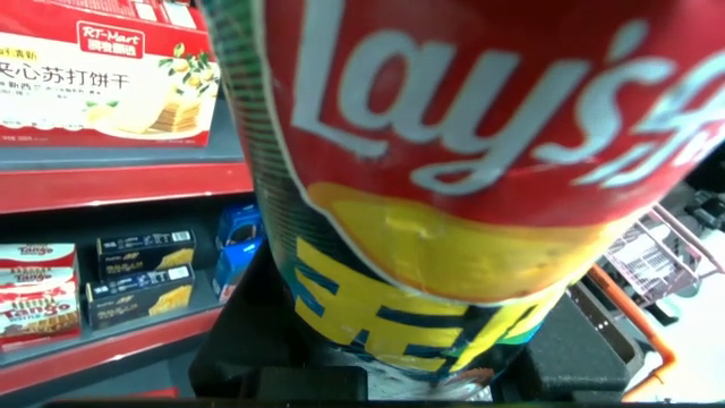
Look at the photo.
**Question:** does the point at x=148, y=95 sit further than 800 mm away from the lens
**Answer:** No.

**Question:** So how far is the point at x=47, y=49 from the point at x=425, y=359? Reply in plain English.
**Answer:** They're about 390 mm apart.

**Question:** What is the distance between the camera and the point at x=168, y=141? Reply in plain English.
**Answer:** It's about 426 mm away.

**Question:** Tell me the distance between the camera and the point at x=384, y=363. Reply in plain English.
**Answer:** 74 mm.

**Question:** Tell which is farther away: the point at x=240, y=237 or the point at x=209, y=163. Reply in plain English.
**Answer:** The point at x=240, y=237 is farther.

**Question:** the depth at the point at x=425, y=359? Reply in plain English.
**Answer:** It's about 71 mm away.

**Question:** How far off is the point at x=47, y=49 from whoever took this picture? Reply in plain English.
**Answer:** Maybe 309 mm.

